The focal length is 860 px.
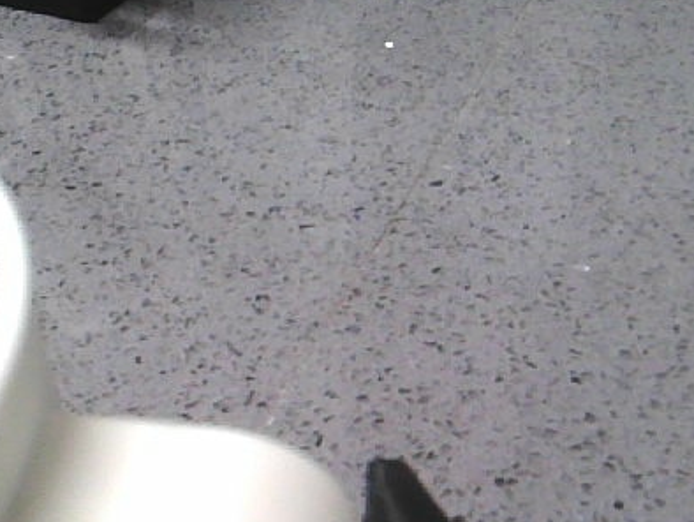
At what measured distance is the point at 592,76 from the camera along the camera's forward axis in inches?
11.07

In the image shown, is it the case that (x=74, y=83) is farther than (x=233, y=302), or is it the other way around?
(x=74, y=83)

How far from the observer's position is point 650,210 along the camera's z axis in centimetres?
22.5

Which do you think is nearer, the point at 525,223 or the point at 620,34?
the point at 525,223

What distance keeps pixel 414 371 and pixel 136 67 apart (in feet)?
0.531

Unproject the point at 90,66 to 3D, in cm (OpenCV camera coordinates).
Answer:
(-8.6, -6.5, 28.9)

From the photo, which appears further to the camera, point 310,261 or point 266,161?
point 266,161

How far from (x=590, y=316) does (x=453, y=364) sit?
3.5 cm

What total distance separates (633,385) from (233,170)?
0.120 meters

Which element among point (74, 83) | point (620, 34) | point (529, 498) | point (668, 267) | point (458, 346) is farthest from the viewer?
point (620, 34)

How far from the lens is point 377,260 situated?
8.22 inches

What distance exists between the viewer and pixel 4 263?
63 millimetres

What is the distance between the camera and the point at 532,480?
159 millimetres

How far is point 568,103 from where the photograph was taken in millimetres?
268

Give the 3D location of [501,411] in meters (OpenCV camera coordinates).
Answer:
(0.031, 0.030, 0.172)

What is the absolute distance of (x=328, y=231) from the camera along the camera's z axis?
8.57 inches

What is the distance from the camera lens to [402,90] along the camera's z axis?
0.275 m

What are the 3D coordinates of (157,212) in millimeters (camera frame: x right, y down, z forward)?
(-50, -13, 224)

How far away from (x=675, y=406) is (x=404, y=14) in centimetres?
19.2

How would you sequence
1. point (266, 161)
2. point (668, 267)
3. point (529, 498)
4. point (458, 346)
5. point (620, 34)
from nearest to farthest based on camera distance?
1. point (529, 498)
2. point (458, 346)
3. point (668, 267)
4. point (266, 161)
5. point (620, 34)

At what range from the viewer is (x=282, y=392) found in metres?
0.175

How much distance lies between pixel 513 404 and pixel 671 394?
0.105 feet

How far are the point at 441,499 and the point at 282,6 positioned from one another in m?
0.259
